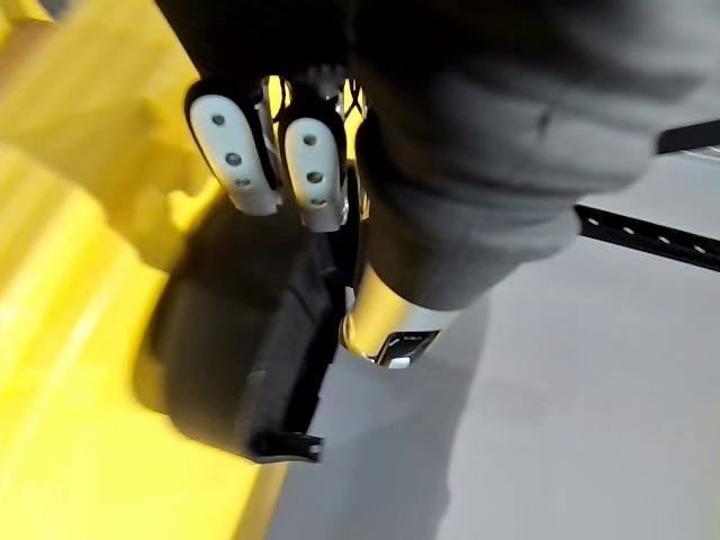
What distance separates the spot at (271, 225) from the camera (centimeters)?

Roughly 14.2 centimeters.

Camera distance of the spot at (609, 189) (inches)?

It's 2.5 inches away.

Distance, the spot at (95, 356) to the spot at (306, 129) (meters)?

~0.100 meters

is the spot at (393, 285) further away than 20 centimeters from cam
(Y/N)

N

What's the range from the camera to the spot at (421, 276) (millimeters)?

83 millimeters.

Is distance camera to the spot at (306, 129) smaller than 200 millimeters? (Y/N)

Y

